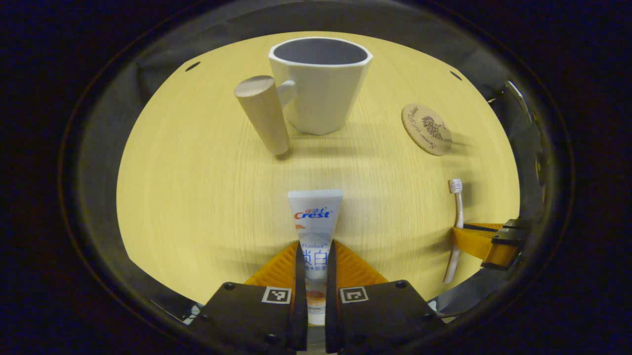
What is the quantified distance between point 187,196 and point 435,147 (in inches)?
12.61

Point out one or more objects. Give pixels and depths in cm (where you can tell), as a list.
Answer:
- white cup (320,86): 9.1 cm
- coaster (427,129): 16.5 cm
- white toothpaste tube (315,217): 12.8 cm
- toothbrush (459,216)

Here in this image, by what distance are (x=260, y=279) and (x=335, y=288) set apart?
0.048 m

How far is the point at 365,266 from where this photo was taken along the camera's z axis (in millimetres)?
92

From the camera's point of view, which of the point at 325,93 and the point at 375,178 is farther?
the point at 375,178

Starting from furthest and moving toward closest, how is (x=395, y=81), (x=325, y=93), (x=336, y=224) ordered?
(x=395, y=81) > (x=336, y=224) > (x=325, y=93)

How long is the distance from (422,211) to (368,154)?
0.321 ft

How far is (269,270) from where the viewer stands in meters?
0.089

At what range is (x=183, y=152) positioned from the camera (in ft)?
0.503

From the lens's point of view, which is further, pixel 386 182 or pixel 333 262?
pixel 386 182

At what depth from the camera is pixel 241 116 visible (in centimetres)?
16.6

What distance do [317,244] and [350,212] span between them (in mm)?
48

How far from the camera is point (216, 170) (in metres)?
0.149

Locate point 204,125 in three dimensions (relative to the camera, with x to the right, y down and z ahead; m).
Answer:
(-0.153, -0.084, 0.163)

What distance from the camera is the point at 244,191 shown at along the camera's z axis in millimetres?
145

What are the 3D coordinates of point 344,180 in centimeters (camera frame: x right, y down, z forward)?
(2.8, 0.2, 15.2)

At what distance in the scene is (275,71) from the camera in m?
0.088

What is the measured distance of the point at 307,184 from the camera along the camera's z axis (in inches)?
5.88
